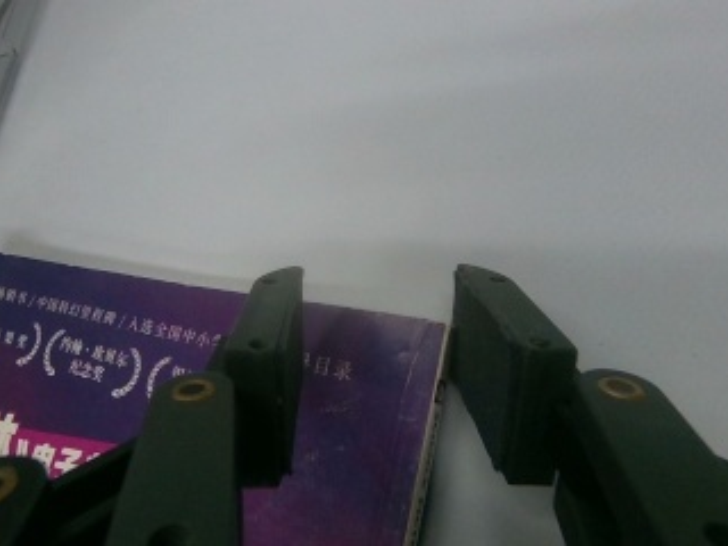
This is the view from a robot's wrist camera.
### Distance of the spot at 431,221 from the lens?
A: 12.3cm
B: 18.8cm
A

### From the camera, how far is the spot at 299,135?
A: 6.8cm
B: 14.7cm
B

### If I'm looking through this camera, how far away is the spot at 517,276?
A: 17.0cm
B: 7.2cm
C: 11.1cm
D: 4.7cm
C

### Compared with the spot at 408,123, is the spot at 3,55 closer to the camera?
A: Yes
B: No
B

### How long would a straight line from the spot at 517,276 to the spot at 431,221 be?
A: 2.5cm
B: 8.5cm
C: 5.6cm
D: 3.7cm
A

### camera to the spot at 349,89 distance pls
A: 14.5cm
B: 10.2cm
A

